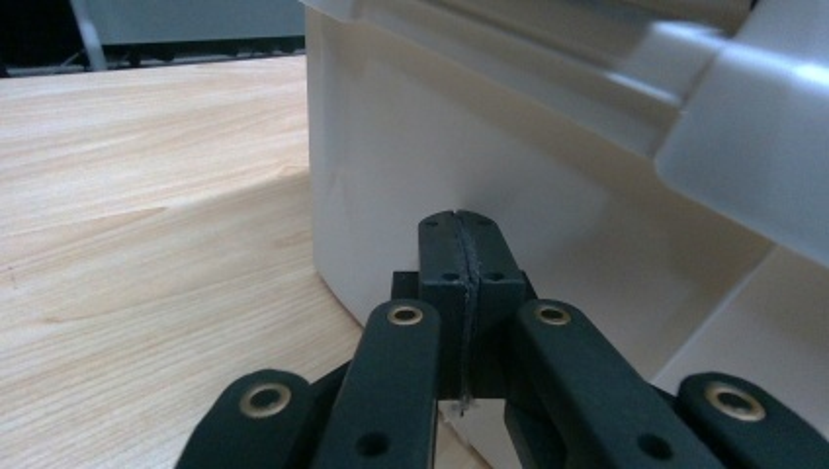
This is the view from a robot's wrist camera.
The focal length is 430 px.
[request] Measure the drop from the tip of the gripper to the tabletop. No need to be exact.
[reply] 0.07 m
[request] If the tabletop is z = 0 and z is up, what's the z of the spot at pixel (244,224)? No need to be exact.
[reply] 0.00 m
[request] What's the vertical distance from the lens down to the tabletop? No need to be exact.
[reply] 0.14 m
